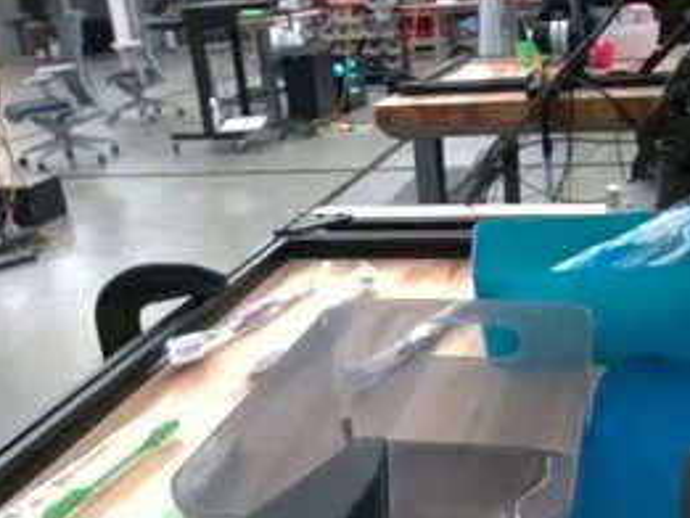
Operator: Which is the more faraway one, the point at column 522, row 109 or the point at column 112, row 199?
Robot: The point at column 112, row 199
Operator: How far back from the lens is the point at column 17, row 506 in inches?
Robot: About 18.0 inches
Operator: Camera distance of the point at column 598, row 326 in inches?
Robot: About 20.8 inches
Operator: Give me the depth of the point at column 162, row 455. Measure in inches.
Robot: About 19.4 inches
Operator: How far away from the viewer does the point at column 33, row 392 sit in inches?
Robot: About 108.5 inches
